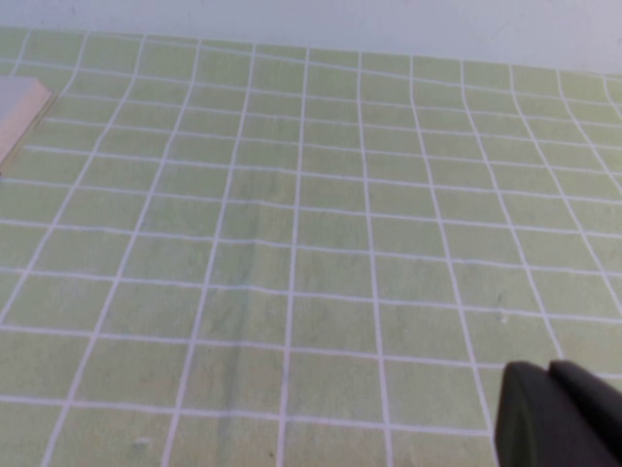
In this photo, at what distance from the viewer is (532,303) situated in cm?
34.1

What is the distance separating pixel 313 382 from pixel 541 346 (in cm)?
12.7

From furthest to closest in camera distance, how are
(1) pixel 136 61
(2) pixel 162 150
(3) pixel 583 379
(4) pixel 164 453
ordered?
(1) pixel 136 61 → (2) pixel 162 150 → (4) pixel 164 453 → (3) pixel 583 379

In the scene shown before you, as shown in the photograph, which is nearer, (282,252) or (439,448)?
(439,448)

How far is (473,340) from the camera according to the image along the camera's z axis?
0.316 meters

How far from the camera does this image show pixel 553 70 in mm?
567

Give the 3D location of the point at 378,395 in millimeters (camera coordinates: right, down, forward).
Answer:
(33, 72, 285)

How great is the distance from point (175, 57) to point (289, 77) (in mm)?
100

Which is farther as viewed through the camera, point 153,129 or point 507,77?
point 507,77

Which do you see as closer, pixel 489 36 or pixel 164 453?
pixel 164 453

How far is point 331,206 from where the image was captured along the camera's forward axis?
0.390 m

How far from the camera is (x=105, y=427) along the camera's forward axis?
0.259 m

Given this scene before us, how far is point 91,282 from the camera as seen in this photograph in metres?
0.321

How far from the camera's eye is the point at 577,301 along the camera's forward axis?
34.6 centimetres

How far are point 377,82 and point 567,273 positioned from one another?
0.812ft

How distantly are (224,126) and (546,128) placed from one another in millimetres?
266

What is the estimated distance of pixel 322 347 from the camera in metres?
0.302

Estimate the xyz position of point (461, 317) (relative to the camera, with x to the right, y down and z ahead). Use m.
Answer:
(0.084, 0.040, 0.327)

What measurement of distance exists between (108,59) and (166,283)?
0.269 metres

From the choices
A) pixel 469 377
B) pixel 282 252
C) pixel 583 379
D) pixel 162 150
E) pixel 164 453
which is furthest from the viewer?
pixel 162 150

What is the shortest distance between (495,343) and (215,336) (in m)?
0.148

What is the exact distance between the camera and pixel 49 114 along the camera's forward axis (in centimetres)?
44.1

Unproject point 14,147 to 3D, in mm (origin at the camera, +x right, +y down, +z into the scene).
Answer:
(-200, -67, 403)
